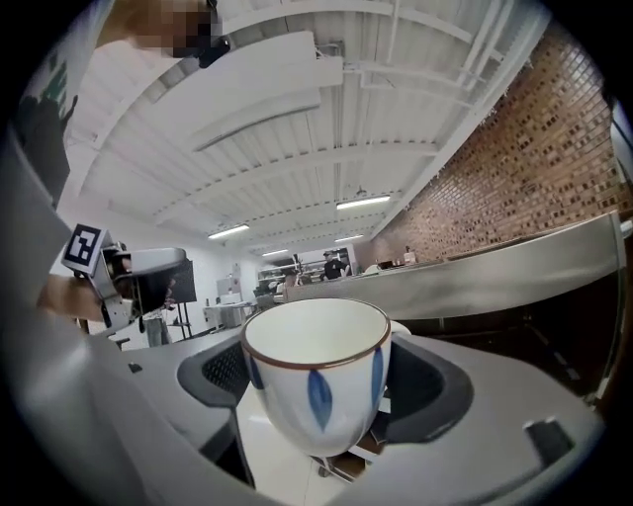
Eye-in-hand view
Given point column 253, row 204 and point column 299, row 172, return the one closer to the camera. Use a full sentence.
Of point column 253, row 204 and point column 299, row 172, the one in front from the camera's view is point column 299, row 172.

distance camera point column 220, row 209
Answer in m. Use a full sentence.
Measured from the camera, point column 220, row 209 is 2.87 m away.

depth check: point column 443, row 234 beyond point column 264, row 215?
no

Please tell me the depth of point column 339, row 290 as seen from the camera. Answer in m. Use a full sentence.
The camera is separated from point column 339, row 290 by 0.29 m.

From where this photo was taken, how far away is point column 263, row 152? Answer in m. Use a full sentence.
The camera sees point column 263, row 152 at a depth of 1.80 m.

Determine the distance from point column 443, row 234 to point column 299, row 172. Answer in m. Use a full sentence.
The Euclidean distance from point column 443, row 234 to point column 299, row 172 measures 2.84 m.

